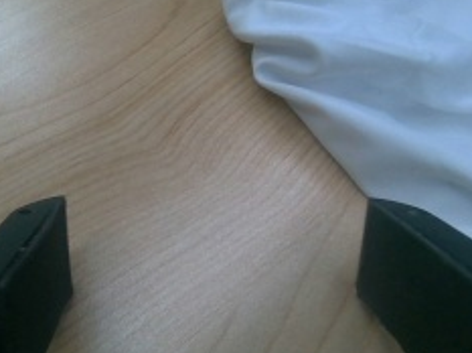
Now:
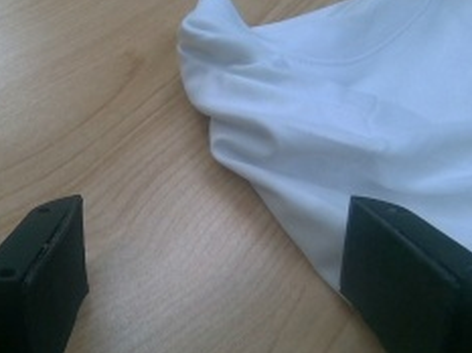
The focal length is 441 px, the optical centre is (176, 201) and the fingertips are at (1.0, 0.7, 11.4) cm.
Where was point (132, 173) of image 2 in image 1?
[177, 99]
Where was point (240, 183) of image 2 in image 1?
[283, 108]
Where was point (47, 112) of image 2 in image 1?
[94, 47]
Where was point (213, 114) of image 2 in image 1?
[256, 40]
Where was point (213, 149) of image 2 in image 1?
[256, 74]
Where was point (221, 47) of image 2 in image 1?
out of view
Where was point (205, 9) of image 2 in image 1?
out of view
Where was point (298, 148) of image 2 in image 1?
[343, 63]
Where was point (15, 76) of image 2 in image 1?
[62, 16]
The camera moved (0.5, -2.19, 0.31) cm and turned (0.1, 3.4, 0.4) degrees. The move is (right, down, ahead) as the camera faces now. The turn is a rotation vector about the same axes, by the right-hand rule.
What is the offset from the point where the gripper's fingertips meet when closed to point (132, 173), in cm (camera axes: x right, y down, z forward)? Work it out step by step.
Same point in image 1: (177, 99)
Lens distortion: small
With the camera's turn undone = (177, 99) rotated by (-0.1, -3.4, -0.4) degrees = (150, 100)
Disparity in y = 100 - 173 = -73 px
Pixels from centre = 100 - 201 = -101 px
Depth = (focal length · move down - pixels from centre · move ahead) / disparity = (441 · (-2.19) - (-101) · 0.31) / (-73) = (-965.79 - (-31.31)) / (-73) = -934.48 / (-73) = 12.8 cm
Right of the camera = (x - centre x) · depth / focal length = (132 - 176) · 12.8 / 441 = -1.3 cm
Down from the camera = (y - centre y) · depth / focal length = (173 - 201) · 12.8 / 441 = -0.8 cm
From the fingertips = (right, down, depth) - fingertips = (-1.3, -0.8, 12.8) - (1.0, 0.7, 11.4) = (-2.3, -1.5, 1.4) cm
If I closed now, would that point be between the fingertips? no
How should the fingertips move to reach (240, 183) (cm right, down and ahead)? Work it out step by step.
Same point in image 1: (283, 108)
Lens distortion: small
With the camera's turn undone = (283, 108) rotated by (-0.1, -3.4, -0.4) degrees = (255, 109)
Disparity in y = 109 - 183 = -74 px
Pixels from centre = 109 - 201 = -92 px
Depth = (focal length · move down - pixels from centre · move ahead) / disparity = (441 · (-2.19) - (-92) · 0.31) / (-74) = (-965.79 - (-28.52)) / (-74) = -937.27 / (-74) = 12.7 cm
Right of the camera = (x - centre x) · depth / focal length = (240 - 176) · 12.7 / 441 = 1.8 cm
Down from the camera = (y - centre y) · depth / focal length = (183 - 201) · 12.7 / 441 = -0.5 cm
From the fingertips = (right, down, depth) - fingertips = (1.8, -0.5, 12.7) - (1.0, 0.7, 11.4) = (0.8, -1.2, 1.3) cm
If I closed now, would that point be between the fingertips? no
